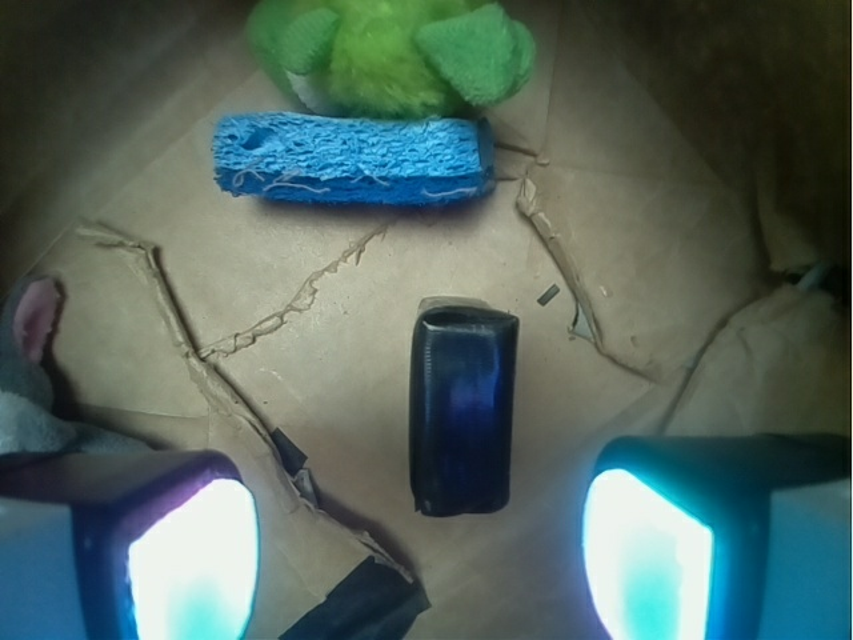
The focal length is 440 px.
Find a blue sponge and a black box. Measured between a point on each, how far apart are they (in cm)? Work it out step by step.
Blue sponge: pixel (353, 159), depth ≈ 10.6 cm
Black box: pixel (463, 407), depth ≈ 9.7 cm
Gap in the image plane ≈ 6.4 cm
Depth gap = 10.6 − 9.7 = 0.9 cm
Straight-line distance = √(gap in the image plane² + depth gap²) = √(6.4² + 0.9²) = 6.5 cm
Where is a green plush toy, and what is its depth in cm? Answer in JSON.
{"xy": [393, 46], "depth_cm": 8.5}
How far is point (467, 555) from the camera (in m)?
0.136
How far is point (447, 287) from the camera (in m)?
0.136
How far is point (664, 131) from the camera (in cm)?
12.8
